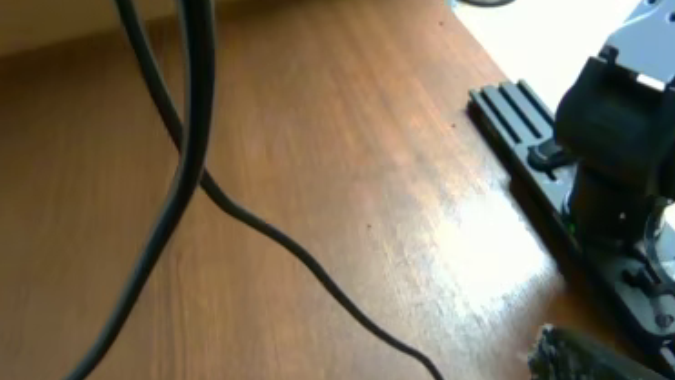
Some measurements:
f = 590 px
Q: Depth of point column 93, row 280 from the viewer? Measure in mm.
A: 525
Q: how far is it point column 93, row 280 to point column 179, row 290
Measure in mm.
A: 85
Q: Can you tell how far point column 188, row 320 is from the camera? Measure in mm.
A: 490
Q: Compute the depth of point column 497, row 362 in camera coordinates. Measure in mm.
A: 450
